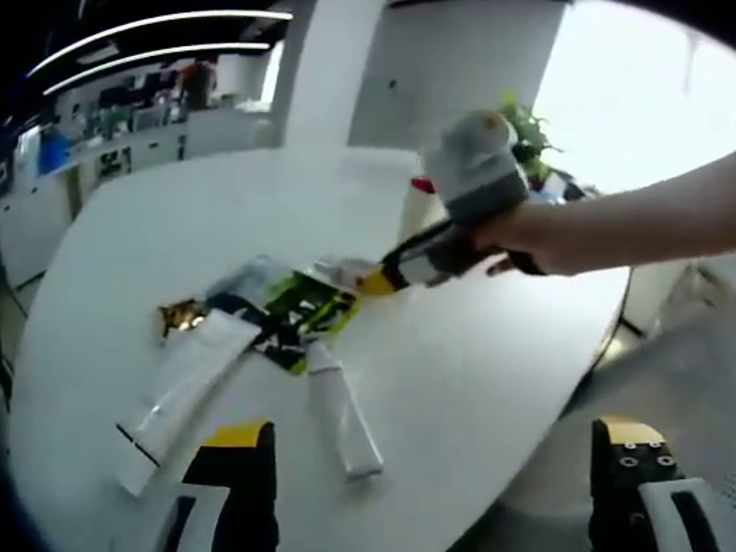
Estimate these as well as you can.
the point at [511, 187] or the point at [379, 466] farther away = the point at [511, 187]
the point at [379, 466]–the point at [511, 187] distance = 20.9 centimetres
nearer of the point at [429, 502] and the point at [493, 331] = the point at [429, 502]
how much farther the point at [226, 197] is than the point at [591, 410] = 34.0 centimetres
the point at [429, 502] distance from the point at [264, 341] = 18.9 centimetres
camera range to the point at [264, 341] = 25.4 centimetres
